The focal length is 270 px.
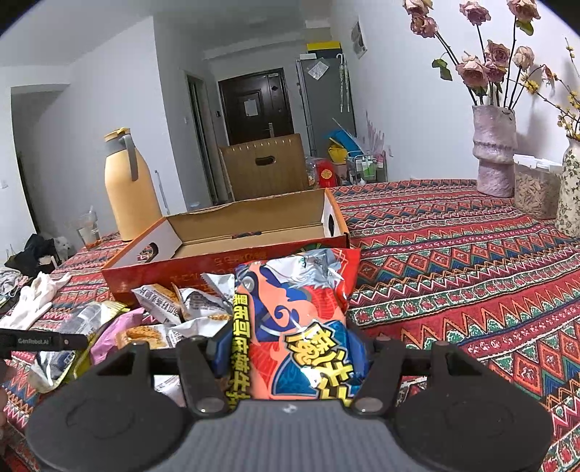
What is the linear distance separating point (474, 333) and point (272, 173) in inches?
45.41

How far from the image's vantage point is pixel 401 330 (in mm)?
232

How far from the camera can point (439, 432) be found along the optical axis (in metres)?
0.041

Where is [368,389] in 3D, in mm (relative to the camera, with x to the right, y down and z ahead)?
(20, 33, 64)

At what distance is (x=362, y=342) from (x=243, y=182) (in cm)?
119.7

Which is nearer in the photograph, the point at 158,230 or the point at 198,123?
the point at 158,230

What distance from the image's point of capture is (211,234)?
1.679 ft

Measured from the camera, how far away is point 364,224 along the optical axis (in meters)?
0.472

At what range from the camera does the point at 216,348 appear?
0.099 meters

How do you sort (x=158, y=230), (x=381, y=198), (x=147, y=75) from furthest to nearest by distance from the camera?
(x=147, y=75) → (x=381, y=198) → (x=158, y=230)

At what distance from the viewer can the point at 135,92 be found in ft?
6.996

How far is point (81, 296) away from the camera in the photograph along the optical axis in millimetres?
397

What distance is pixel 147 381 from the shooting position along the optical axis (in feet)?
0.210

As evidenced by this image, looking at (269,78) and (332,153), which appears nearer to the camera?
(332,153)

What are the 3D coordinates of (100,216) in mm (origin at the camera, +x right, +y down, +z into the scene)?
(-2442, -579, 2797)

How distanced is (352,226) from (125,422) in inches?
18.32

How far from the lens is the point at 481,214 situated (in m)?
0.442

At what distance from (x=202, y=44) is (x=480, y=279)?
486.5 cm

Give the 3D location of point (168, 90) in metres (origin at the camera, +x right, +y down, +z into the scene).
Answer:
(-1.362, -1.897, 2.326)

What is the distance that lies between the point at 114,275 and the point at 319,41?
403.5cm

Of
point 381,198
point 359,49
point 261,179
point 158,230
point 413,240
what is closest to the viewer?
point 413,240

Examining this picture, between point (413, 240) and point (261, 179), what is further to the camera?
point (261, 179)

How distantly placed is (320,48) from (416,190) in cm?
293.4
